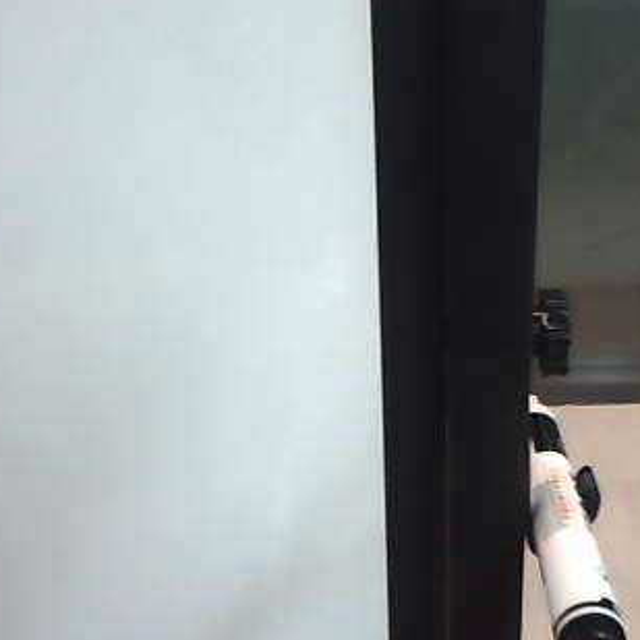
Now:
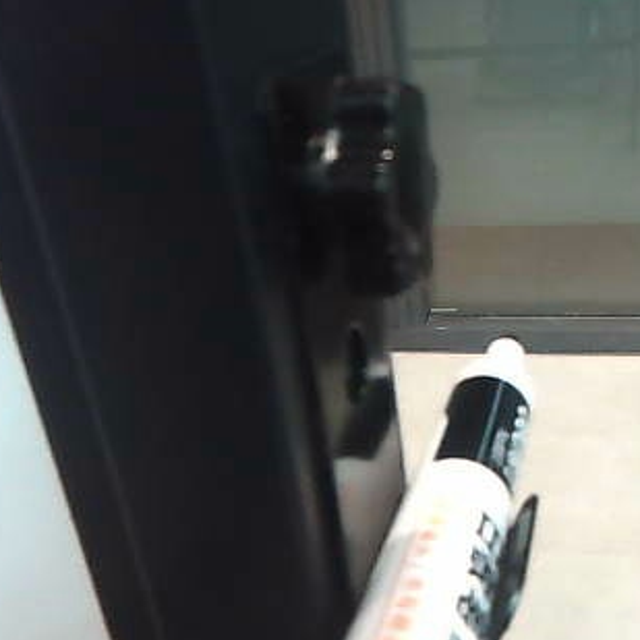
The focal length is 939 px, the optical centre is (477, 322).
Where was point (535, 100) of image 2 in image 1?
hidden
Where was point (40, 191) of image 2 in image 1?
[452, 338]
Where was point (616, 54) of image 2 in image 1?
hidden
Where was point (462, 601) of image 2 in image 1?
[582, 504]
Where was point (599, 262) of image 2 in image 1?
hidden
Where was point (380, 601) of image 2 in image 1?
[549, 505]
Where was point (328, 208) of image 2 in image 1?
[549, 341]
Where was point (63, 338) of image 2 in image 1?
[436, 395]
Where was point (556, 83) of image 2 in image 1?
hidden
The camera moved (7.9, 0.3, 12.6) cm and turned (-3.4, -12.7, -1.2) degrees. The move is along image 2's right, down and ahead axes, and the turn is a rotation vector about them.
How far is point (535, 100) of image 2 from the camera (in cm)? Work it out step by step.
Same point in image 1: hidden, so can't triangulate
Depth by eye ≈ 168.3 cm
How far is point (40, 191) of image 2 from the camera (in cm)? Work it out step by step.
Same point in image 1: (452, 338)
Lens distortion: small
Corrected for the turn = (452, 338) rotated by (3.4, 12.7, 1.2) degrees = (663, 283)
Parallax in x = 663 − 40 = 623 px
Pixels from centre = 663 − 477 = 186 px
Depth = (focal length × move right − pixels from centre × move ahead) ÷ parallax = (939 × 7.9 − 186 × 12.6) ÷ 623 = (7418.1 − 2343.6) ÷ 623 = 5074.5 ÷ 623 = 8.1 cm
